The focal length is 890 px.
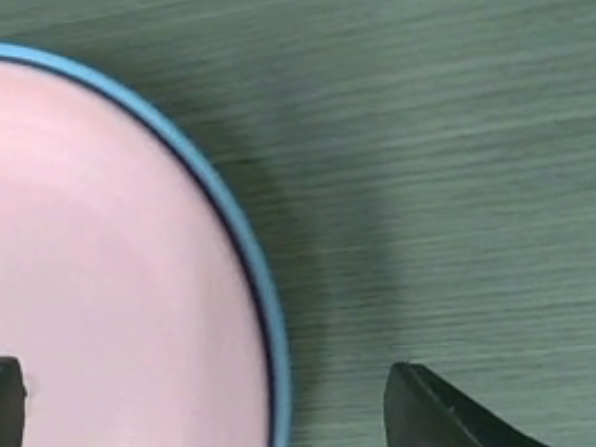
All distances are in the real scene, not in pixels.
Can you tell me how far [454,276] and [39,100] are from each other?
0.419 ft

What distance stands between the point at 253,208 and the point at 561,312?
0.093 meters

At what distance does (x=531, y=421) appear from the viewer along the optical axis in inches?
9.99

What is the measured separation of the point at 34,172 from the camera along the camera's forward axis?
0.842ft

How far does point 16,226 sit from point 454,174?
5.11 inches

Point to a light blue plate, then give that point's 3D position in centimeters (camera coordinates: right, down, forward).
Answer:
[278,380], at (-0.5, 4.0, 22.5)

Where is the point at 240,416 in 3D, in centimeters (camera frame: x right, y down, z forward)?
(-1.5, 5.0, 22.5)

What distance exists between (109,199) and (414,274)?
0.091 meters

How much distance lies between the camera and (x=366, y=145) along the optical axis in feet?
0.866

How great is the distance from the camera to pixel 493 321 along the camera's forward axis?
256mm

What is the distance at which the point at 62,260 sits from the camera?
0.846 ft

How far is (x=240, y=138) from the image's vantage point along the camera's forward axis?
0.271 meters

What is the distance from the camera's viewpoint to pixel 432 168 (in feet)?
0.855

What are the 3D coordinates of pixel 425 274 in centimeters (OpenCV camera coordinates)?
(3.6, 1.5, 26.0)

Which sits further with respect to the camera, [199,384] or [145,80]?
[145,80]

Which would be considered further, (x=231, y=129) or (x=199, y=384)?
(x=231, y=129)

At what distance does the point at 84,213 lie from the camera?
255 mm
